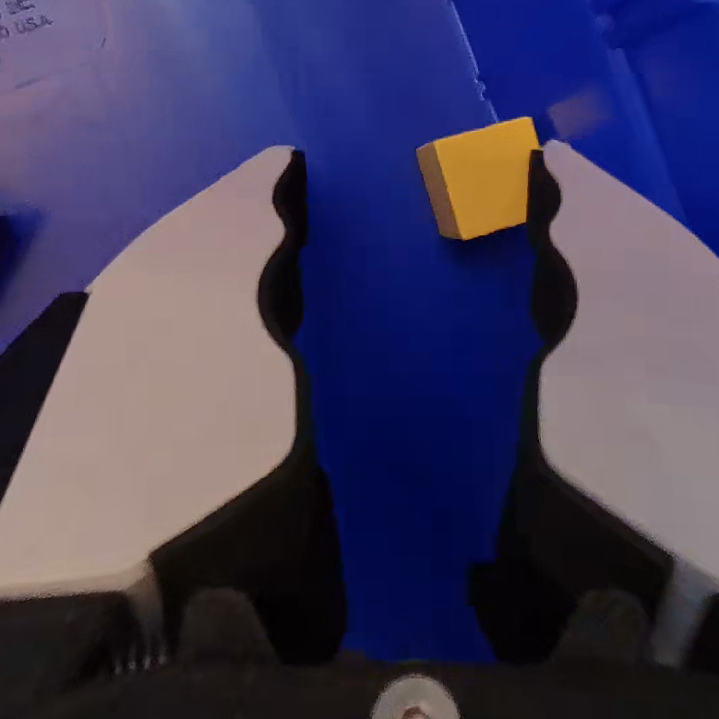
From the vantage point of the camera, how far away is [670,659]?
7.0 cm

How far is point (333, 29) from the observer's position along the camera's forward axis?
147 mm

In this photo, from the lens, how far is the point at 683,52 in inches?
3.61

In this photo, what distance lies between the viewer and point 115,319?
0.297 ft

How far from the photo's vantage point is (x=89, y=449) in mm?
77

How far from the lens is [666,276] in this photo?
0.091 metres

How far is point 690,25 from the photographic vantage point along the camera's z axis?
0.288 feet

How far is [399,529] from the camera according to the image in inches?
6.76
